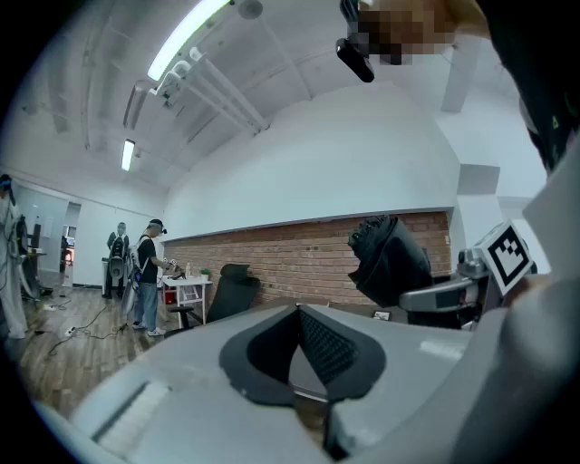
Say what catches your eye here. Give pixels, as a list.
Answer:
- umbrella [389,257]

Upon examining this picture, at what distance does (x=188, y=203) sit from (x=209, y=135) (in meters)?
1.322

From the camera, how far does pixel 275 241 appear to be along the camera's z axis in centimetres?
132.4

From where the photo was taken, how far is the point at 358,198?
88.2 cm

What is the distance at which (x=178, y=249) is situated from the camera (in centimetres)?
249.3

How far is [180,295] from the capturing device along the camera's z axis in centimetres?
132.0

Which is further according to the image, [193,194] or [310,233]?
[193,194]

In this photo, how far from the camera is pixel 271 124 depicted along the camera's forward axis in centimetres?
151.1

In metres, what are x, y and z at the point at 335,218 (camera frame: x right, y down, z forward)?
(0.333, -0.107, 1.004)

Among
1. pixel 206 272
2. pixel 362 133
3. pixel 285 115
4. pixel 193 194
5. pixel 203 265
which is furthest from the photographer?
pixel 193 194

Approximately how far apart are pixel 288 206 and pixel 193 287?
1656 millimetres

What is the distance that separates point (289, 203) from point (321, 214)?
303mm

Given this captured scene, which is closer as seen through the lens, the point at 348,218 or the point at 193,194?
the point at 348,218

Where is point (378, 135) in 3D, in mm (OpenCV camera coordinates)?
(695, -785, 853)

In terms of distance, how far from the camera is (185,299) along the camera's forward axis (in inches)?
53.80

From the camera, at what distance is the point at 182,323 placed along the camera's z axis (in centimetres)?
87.6

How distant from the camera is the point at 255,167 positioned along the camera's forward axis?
4.809 ft

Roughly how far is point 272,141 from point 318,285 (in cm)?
160.3
